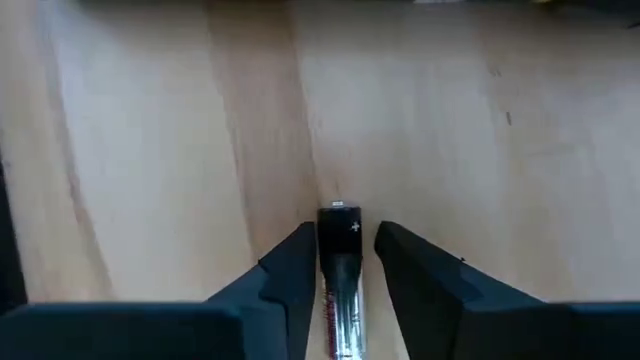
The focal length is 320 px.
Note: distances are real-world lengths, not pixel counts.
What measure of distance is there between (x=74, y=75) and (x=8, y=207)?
0.195 ft

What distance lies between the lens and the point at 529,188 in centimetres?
10.3

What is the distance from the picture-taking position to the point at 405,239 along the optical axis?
90 millimetres

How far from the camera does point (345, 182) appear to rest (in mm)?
111

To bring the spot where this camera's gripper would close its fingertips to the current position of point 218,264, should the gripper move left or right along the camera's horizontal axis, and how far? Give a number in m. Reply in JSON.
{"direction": "left", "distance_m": 0.048}

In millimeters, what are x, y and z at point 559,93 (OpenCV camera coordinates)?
(75, -28, 101)

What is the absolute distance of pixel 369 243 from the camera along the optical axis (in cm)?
11.0

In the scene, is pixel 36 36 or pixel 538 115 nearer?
pixel 538 115

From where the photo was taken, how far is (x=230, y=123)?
0.381ft

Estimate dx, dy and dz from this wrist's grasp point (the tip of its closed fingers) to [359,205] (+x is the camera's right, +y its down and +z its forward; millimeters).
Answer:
(2, -11, 1)

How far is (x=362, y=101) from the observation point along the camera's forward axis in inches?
4.33

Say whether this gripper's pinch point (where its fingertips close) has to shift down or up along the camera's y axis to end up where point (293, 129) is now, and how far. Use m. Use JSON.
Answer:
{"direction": "up", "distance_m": 0.038}

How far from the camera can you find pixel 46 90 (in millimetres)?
126

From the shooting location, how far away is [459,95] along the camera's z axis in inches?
4.16

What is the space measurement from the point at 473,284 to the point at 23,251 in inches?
6.42

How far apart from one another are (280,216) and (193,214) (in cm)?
3.3

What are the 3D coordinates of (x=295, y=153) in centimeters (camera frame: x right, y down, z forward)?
(-0.9, -1.0, 11.3)

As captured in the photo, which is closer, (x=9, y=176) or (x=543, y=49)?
(x=543, y=49)

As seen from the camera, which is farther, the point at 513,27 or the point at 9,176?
the point at 9,176

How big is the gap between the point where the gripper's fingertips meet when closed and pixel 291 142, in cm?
3.9

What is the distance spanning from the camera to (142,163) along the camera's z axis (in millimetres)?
121

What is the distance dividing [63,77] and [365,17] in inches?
4.64

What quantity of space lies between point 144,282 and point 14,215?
2.44 inches

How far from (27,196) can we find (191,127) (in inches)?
2.95

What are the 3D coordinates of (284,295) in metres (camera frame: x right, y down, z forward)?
(-0.007, 0.021, 0.060)
